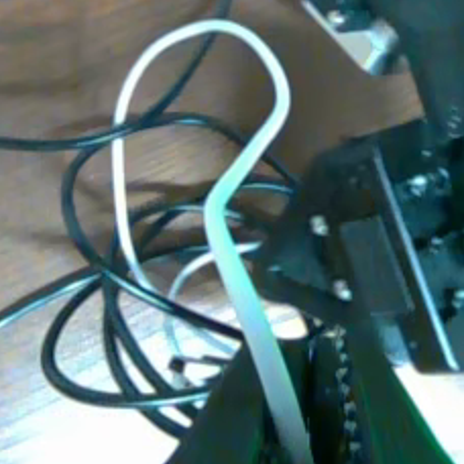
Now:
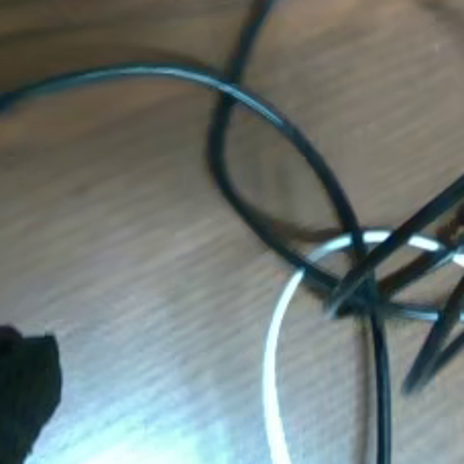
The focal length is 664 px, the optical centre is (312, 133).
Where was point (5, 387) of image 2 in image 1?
on the gripper
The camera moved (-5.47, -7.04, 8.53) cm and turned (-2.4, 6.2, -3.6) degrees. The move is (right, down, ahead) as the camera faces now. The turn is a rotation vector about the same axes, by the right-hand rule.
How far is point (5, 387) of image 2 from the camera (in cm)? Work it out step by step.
Same point in image 1: it moves with the camera, so can't triangulate
Estimated depth ≈ 8.8 cm
